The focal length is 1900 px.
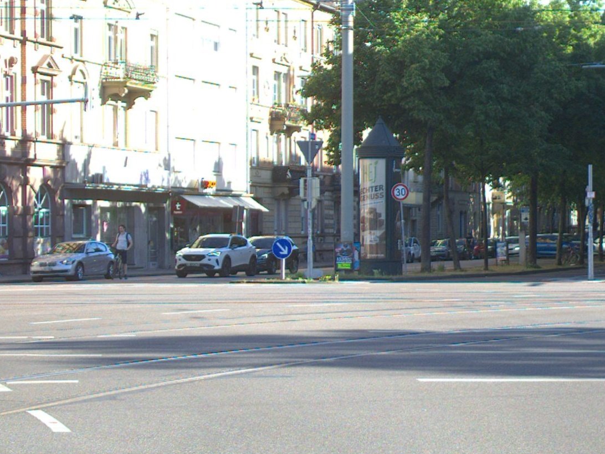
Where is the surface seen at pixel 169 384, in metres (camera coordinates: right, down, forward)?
(-1.14, 1.34, 16.25)

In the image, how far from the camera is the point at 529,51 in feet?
233

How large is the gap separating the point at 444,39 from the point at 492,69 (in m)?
2.13

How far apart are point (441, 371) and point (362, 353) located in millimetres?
2002

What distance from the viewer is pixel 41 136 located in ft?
242

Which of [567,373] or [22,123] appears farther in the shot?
[22,123]

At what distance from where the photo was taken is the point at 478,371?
1797 cm

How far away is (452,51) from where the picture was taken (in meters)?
66.0

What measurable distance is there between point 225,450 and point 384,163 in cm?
5352

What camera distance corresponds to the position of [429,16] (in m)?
66.1

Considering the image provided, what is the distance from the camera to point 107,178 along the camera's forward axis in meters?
79.1

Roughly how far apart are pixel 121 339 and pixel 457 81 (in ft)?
149

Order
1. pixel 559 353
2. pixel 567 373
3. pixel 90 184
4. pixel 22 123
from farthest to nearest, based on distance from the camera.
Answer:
1. pixel 90 184
2. pixel 22 123
3. pixel 559 353
4. pixel 567 373

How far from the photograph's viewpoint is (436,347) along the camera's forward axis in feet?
68.8

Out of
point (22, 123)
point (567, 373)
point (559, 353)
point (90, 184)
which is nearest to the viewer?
point (567, 373)

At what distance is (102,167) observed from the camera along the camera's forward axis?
78.6m

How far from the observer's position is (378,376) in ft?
57.2

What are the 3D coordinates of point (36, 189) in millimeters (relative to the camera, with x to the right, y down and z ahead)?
(-10256, -1425, 73413)

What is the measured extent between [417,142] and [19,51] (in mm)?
15576

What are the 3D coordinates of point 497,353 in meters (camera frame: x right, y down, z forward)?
(2.05, 1.32, 19.85)

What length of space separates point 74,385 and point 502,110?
5324cm

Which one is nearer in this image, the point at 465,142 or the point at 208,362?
the point at 208,362

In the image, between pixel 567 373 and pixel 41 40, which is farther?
pixel 41 40
